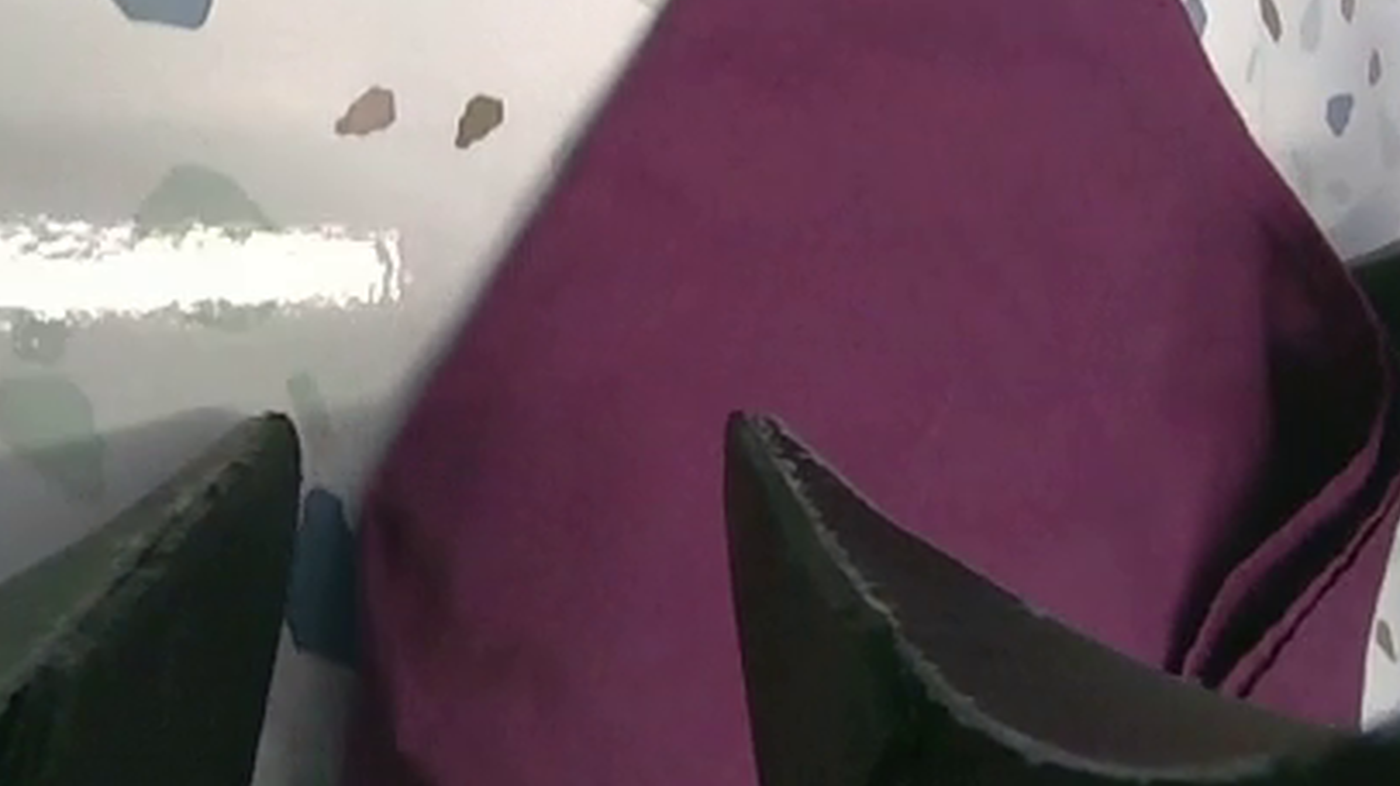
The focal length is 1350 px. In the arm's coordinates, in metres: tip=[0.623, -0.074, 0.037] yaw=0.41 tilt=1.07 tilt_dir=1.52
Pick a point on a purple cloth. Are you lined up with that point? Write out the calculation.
Purple cloth: pixel (918, 191)
Going straight down, the gripper lands at: (418, 421)
Gap right in the picture ≈ 0.102 m
Gap up in the picture ≈ 0.033 m
Picture right, in the arm's axes = (cos(yaw), sin(yaw)) = (cos(0.41), sin(0.41)) = (0.917, 0.399)
Picture up, in the arm's axes = (-sin(yaw), cos(yaw)) = (-0.399, 0.917)
Move = gap right * picture right + gap up * picture up = 0.102 * (0.917, 0.399) + 0.033 * (-0.399, 0.917) = (0.080, 0.071) m
Target = tip + move = (0.623, -0.074) + (0.080, 0.071) = (0.703, -0.003) m
Length of the move = sqrt(0.080^2 + 0.071^2) = 0.107 m
Lined up (within 0.02 m)? 0.107 >= 0.02, so no
